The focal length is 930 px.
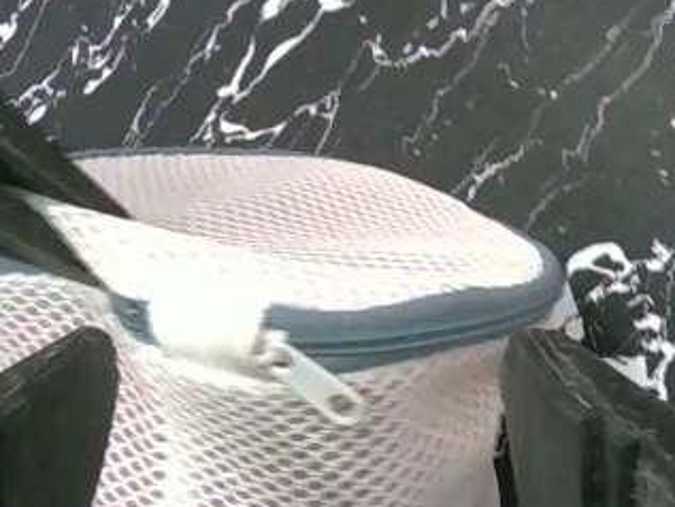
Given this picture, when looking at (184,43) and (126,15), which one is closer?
(184,43)

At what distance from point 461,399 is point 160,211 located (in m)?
0.085

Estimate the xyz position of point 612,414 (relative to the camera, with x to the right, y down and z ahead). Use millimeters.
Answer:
(30, 18, 102)

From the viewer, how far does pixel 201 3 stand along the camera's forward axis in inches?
18.75

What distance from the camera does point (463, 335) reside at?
18.5 cm

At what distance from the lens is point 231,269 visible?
17.7cm

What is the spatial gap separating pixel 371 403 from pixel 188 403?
1.42 inches

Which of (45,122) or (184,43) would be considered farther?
(45,122)

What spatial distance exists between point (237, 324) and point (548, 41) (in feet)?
0.715

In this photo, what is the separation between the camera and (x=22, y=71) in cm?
56.4

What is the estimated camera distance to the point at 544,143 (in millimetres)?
331

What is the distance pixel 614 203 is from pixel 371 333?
164mm

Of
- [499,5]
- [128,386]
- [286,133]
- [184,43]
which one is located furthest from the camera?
[184,43]

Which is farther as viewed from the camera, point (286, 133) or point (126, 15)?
point (126, 15)

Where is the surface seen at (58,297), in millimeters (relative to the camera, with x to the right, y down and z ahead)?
(-60, 9, 202)

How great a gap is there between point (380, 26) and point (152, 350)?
9.84 inches

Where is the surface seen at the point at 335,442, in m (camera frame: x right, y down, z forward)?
(0.000, 0.037, 0.183)

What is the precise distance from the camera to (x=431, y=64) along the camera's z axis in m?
0.372

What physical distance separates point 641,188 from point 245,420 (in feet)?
0.592

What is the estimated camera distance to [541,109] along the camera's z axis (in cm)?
33.5

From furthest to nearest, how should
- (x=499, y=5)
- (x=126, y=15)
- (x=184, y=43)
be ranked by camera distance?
(x=126, y=15) > (x=184, y=43) > (x=499, y=5)

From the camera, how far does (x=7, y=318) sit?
21.2cm

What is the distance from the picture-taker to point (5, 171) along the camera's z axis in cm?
18.2
